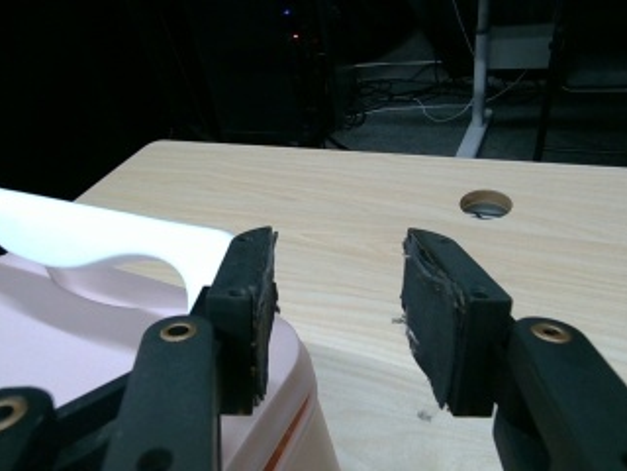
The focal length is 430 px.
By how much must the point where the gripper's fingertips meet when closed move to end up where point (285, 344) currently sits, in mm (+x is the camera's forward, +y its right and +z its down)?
(50, -17, 35)

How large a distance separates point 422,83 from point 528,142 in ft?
2.341

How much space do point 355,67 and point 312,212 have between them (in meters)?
1.866

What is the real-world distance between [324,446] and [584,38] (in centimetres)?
119.3

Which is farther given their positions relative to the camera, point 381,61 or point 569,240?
point 381,61

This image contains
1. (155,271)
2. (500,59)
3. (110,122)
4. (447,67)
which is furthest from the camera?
(447,67)

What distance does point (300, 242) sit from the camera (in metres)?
0.444

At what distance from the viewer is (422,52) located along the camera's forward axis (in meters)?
2.048

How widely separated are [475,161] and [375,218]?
14.5 cm

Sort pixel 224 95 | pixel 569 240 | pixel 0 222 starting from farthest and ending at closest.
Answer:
pixel 224 95 > pixel 569 240 > pixel 0 222

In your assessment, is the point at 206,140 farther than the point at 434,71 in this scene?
No

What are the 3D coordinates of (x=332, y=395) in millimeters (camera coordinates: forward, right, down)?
(310, 13, 116)

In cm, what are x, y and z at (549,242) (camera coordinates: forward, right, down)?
(38.1, 20.9, 0.6)

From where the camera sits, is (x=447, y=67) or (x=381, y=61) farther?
(x=381, y=61)

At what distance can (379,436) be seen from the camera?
0.923ft

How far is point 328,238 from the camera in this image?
1.449ft

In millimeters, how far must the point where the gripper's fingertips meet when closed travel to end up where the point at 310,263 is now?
306

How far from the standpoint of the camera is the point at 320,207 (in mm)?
485

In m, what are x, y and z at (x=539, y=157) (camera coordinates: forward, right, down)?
(1.223, 0.644, -0.221)

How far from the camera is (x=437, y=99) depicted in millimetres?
1953

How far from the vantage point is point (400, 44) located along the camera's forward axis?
2056 mm

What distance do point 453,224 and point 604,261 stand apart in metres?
0.127

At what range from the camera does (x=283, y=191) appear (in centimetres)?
52.6

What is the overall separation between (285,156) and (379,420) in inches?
15.41

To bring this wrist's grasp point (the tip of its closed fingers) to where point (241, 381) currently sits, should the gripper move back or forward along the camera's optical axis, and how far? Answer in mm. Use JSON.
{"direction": "back", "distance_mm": 38}

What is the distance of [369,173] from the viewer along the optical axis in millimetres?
518

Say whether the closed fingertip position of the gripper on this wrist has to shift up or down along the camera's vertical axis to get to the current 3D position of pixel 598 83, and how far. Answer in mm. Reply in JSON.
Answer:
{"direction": "up", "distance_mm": 368}
